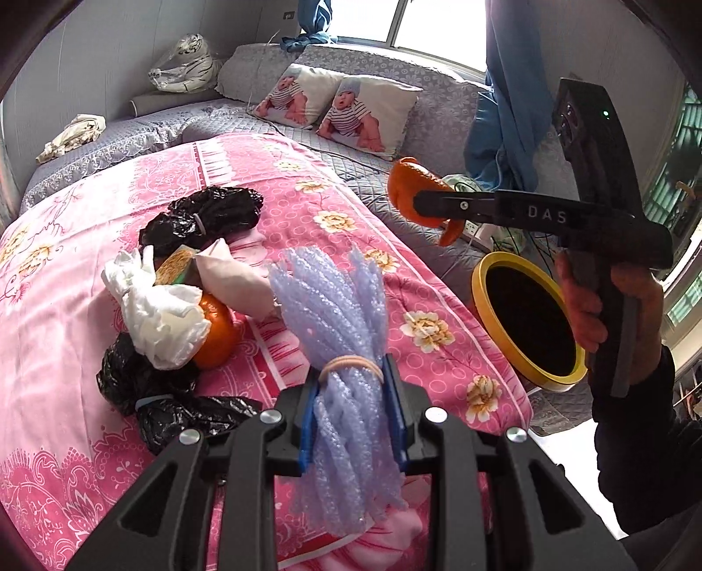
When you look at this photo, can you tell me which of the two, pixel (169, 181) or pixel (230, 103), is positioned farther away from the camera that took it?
Pixel (230, 103)
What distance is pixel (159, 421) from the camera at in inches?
~4.8 inches
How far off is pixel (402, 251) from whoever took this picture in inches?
~12.6 inches
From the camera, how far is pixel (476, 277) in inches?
~15.1 inches
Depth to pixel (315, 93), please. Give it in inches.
~39.4 inches
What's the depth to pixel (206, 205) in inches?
~10.1 inches
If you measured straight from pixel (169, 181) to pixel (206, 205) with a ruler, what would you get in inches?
~6.6 inches
